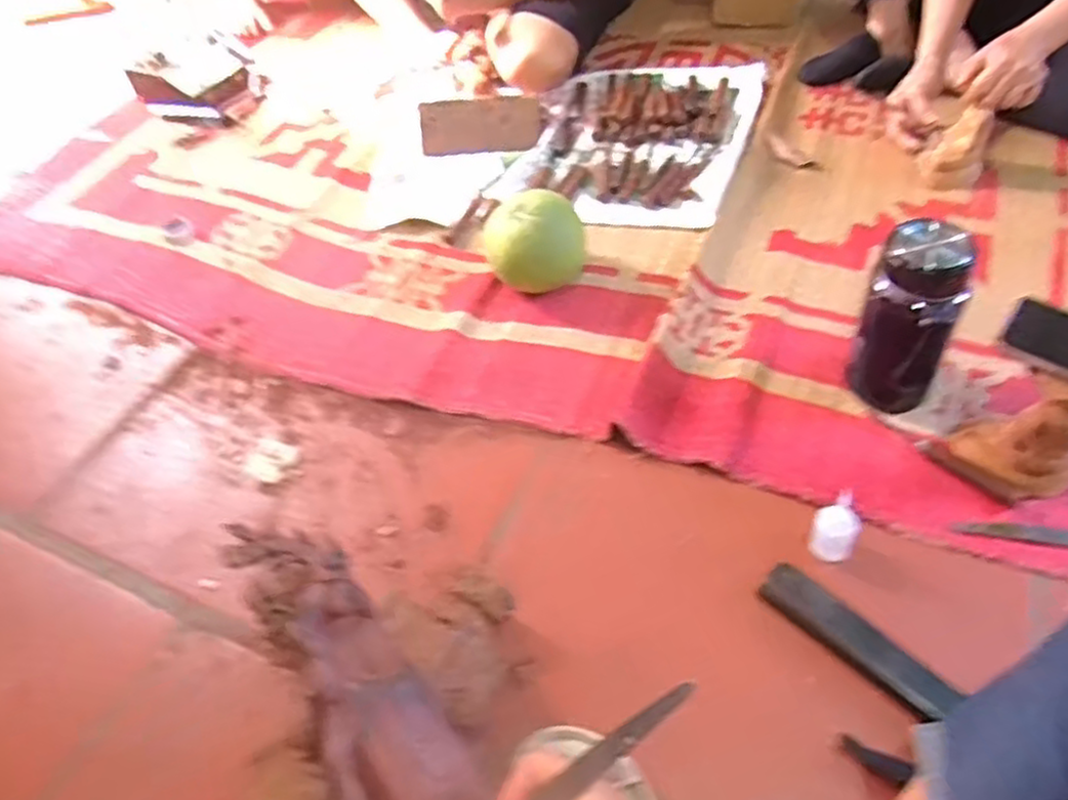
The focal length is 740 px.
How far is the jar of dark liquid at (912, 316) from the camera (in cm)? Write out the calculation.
Opposite edges: (950, 222), (871, 408)
Actual size ≈ 21.4 cm
Size in pixels = √((950 - 871)² + (408 - 222)²) = 202 px
Depth = focal length × actual size / size in pixels = 740 × 21.4 / 202 = 78.4 cm
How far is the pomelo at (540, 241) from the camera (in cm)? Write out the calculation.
Opposite edges: (534, 188), (534, 295)
Actual size ≈ 14.6 cm
Size in pixels = 295 - 188 = 107 px
Depth = focal length × actual size / size in pixels = 740 × 14.6 / 107 = 101.0 cm
